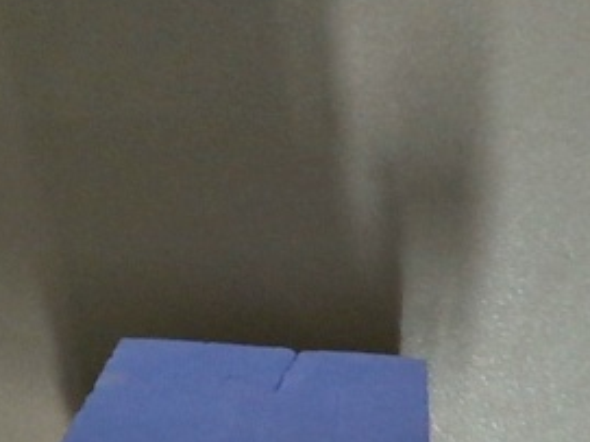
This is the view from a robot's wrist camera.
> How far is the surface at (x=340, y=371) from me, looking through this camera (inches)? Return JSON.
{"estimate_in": 6.3}
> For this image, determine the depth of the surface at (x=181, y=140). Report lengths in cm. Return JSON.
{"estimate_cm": 17.8}
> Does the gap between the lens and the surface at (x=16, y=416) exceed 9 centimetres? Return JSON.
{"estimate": true}
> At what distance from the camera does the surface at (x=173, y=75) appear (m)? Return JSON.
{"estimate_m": 0.175}
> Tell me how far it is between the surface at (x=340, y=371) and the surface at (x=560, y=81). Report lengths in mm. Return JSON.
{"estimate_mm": 74}
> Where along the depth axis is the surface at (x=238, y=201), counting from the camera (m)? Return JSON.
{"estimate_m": 0.181}
